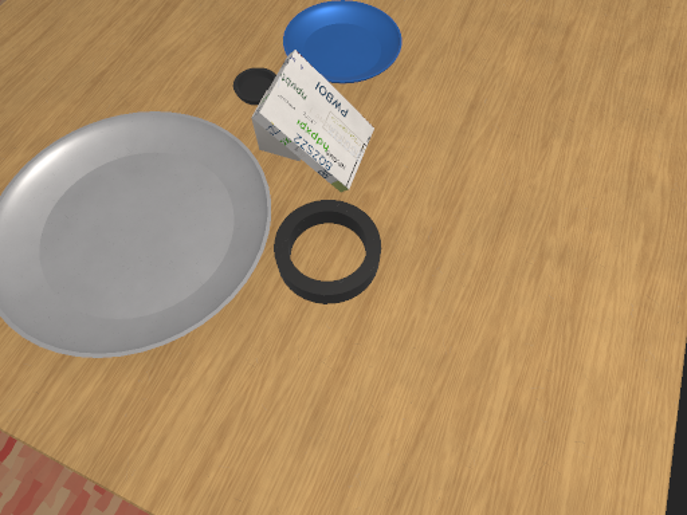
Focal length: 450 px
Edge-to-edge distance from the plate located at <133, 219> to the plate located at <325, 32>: 124 mm
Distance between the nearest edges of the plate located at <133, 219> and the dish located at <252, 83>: 56 mm
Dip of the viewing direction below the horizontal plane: 64°
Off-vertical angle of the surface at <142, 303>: 90°
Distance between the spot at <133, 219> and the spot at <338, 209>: 215 mm
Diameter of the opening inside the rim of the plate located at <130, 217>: 272 mm
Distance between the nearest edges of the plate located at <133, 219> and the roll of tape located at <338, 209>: 7 mm
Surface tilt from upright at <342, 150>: 48°
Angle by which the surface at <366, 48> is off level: 0°
